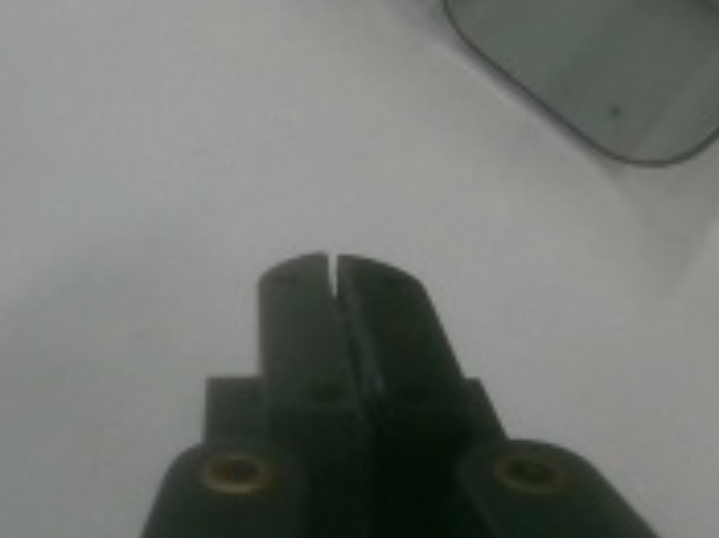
The point at (482, 227) lies at roughly 16.9 centimetres from the camera.
The point at (696, 412) lies at roughly 16.7 centimetres from the camera.
The point at (671, 462) lies at roughly 16.1 centimetres from the camera.
The point at (347, 154) lies at roughly 16.6 centimetres from the camera.
The point at (688, 264) lies at roughly 18.3 centimetres from the camera.
The point at (141, 297) lies at roughly 14.0 centimetres from the camera.
